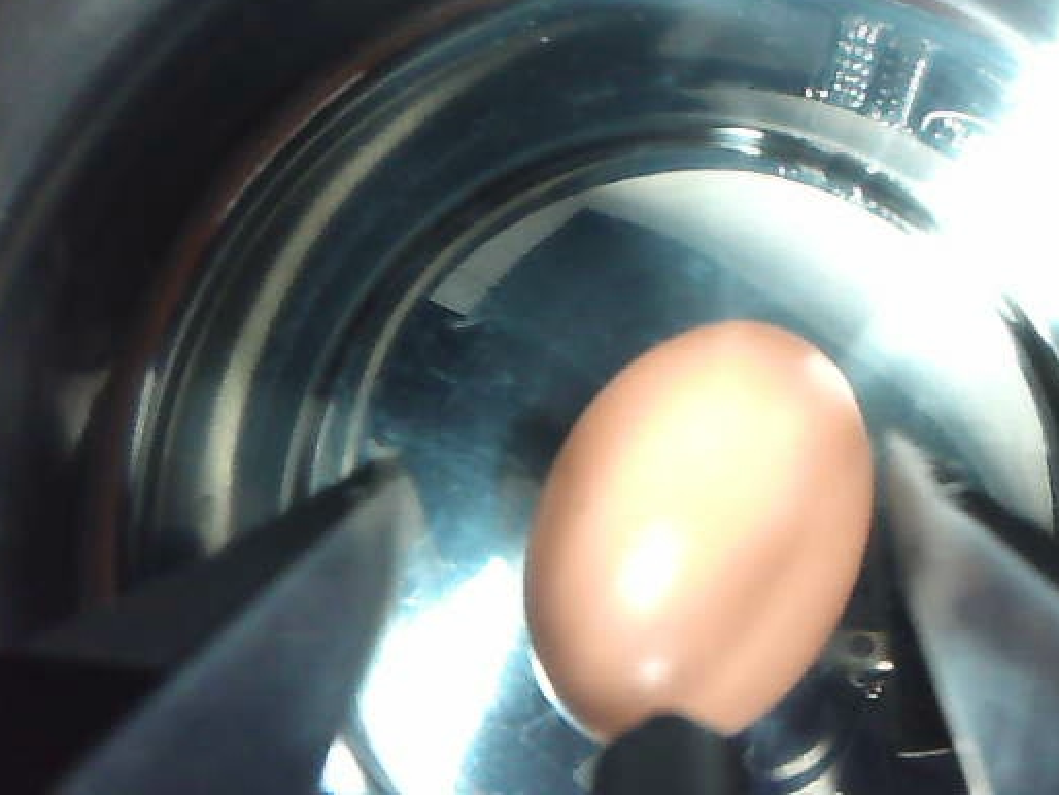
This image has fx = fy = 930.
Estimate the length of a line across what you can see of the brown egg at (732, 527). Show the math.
Real size ~ 4.6 cm
Edges: (528, 541), (872, 518)
Size in the image = sqrt((872 - 528)**2 + (541 - 518)**2) = 345 px
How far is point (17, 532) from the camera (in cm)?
11.9
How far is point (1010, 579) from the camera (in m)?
0.101
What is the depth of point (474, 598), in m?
0.154
